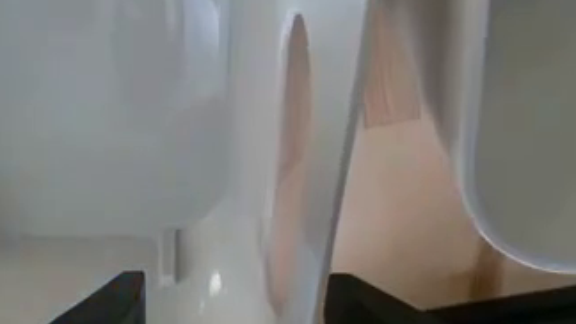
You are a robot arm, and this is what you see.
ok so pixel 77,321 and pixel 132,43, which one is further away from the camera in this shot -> pixel 132,43
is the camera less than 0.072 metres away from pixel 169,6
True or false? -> false
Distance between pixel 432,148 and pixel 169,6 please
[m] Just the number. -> 0.08
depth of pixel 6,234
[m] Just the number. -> 0.16
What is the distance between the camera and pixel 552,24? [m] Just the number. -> 0.15
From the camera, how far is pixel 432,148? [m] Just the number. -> 0.17
